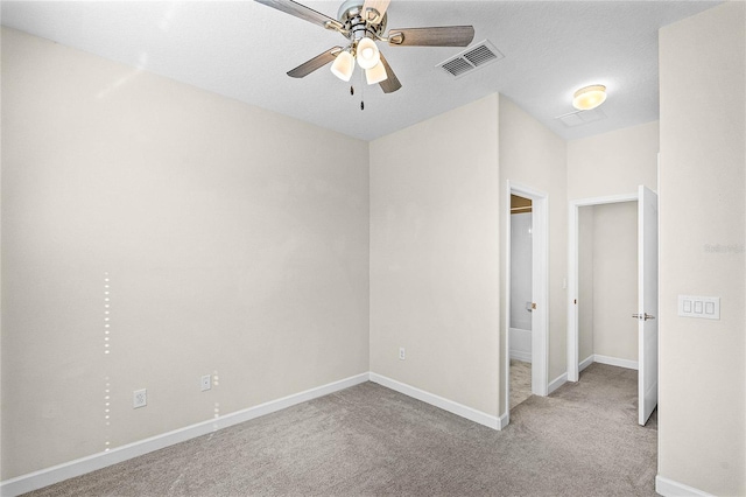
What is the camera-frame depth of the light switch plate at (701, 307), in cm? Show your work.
Edge pixels: (677, 306), (720, 308)
True size across the line of sight ~ 23.5 cm
Size in pixels = sqrt((720 - 677)**2 + (308 - 306)**2) = 43 px
Focal length ~ 360 px
Distance from the camera = focal length * true size / size in pixels = 360 * 23.5 / 43 = 196.7 cm
